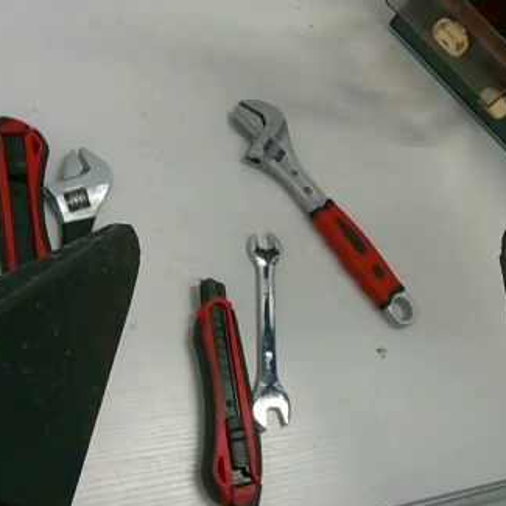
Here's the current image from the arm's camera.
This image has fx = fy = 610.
If the dark-handled wrench at (77, 196) had been mistakenly moved to exactly where the slim silver spanner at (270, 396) is, which way would it need to go back in the image, right or left?
a. right
b. left
Answer: b
If you flipped this picture across its vertical axis, on which side of the dark-handled wrench at (77, 196) would the slim silver spanner be: right or left?
a. left
b. right
Answer: a
Scrolling through this picture from its upper end, which of the slim silver spanner or the dark-handled wrench at (77, 196) do you come across first?
a. the dark-handled wrench
b. the slim silver spanner
Answer: a
If a horizontal line swept down the image from its top edge, which would it touch first, the red-handled adjustable wrench at (256, 119) or the dark-handled wrench at (77, 196)?
a. the dark-handled wrench
b. the red-handled adjustable wrench
Answer: b
